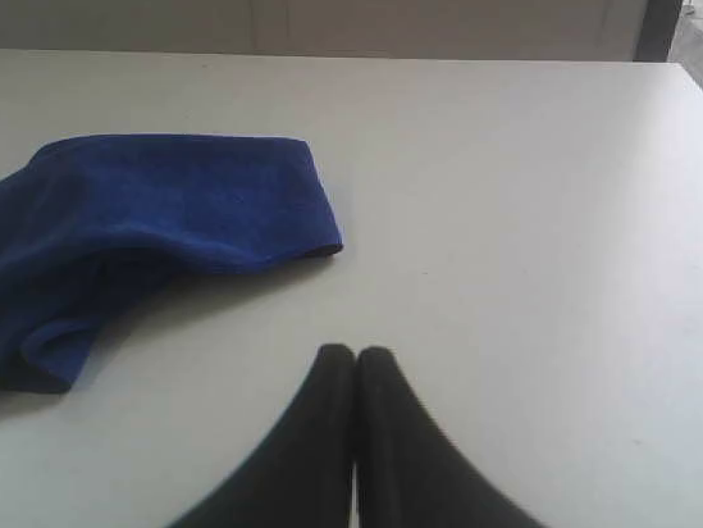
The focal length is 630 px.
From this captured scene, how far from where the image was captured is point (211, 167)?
413mm

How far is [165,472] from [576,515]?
0.177 metres

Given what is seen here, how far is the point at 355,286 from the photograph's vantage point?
38.3 centimetres

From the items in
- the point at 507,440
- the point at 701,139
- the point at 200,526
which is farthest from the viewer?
the point at 701,139

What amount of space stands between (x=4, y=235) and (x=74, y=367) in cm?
10.5

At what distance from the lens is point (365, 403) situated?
96 millimetres

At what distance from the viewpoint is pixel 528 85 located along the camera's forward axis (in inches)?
24.29

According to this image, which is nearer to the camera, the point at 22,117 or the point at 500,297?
the point at 500,297

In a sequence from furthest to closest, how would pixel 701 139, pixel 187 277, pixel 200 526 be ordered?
pixel 701 139
pixel 187 277
pixel 200 526

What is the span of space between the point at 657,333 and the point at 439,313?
118 millimetres

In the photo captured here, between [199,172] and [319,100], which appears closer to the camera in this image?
[199,172]

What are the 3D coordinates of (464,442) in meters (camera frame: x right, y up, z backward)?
(0.052, -0.082, -0.297)

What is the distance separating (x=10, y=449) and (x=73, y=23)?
739 mm

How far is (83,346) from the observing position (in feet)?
1.121

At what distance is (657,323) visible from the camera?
0.357 m

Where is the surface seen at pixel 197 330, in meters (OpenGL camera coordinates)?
(-0.086, -0.037, -0.357)

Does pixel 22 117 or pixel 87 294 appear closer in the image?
pixel 87 294

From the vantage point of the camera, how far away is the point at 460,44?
0.961 metres

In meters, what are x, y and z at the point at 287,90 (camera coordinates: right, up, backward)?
(-0.063, 0.171, -0.615)

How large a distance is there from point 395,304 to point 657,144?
0.297 m

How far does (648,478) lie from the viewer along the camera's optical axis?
282mm

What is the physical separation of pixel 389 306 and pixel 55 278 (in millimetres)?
188

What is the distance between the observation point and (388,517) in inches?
2.67
